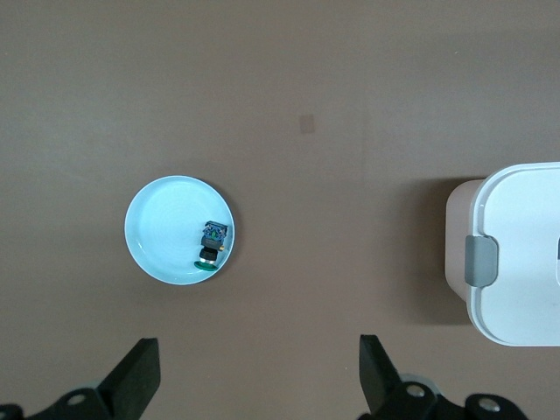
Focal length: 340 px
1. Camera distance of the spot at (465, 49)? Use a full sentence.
The spot at (465, 49) is at a depth of 21.2 inches.
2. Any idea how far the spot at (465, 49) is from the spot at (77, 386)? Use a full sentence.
The distance from the spot at (465, 49) to the spot at (77, 386) is 35.1 inches.
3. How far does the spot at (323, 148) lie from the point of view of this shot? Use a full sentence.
In camera coordinates, the spot at (323, 148) has a depth of 22.1 inches.
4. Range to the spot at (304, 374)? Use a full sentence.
The depth of the spot at (304, 374) is 24.0 inches.
